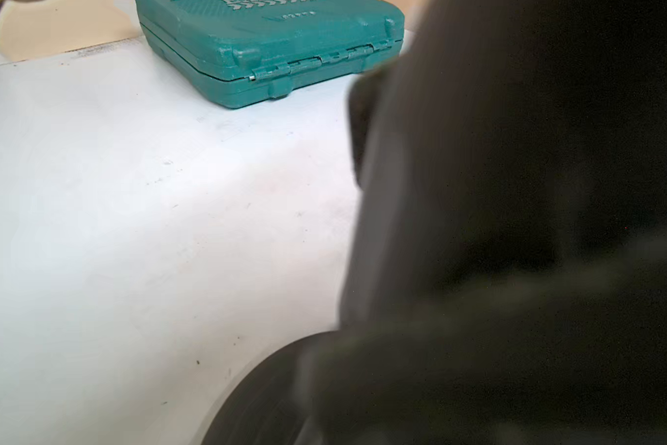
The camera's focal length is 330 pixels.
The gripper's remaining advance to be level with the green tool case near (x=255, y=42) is 10 inches.
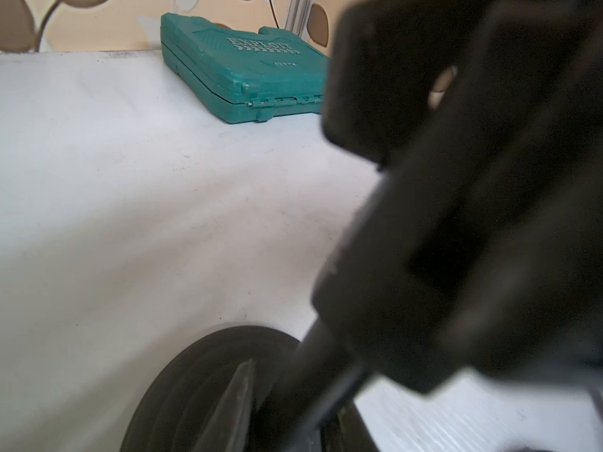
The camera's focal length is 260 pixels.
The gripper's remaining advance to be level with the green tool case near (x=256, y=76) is 11 inches.
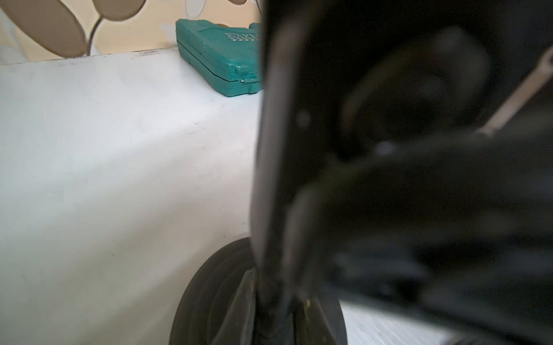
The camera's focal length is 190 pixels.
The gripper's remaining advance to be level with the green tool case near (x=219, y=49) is 11 inches.
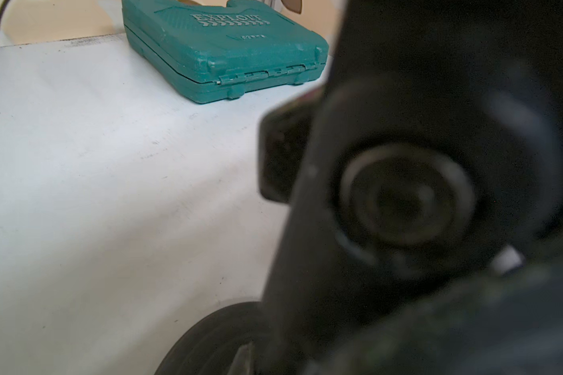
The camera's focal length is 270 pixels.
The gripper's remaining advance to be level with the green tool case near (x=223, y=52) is 11 inches.
